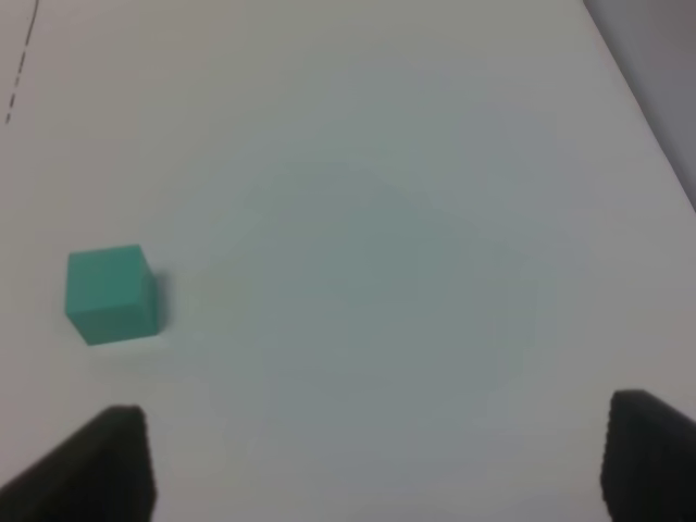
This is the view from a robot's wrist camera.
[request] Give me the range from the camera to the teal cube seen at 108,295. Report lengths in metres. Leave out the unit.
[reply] 0.377
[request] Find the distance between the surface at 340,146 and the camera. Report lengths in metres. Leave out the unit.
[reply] 0.505
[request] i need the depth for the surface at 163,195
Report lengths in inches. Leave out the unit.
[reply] 18.6
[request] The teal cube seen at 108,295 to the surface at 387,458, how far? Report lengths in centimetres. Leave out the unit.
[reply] 18.1
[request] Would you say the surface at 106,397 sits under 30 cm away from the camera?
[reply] no
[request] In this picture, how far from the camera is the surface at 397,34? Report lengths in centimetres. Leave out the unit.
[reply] 59.2
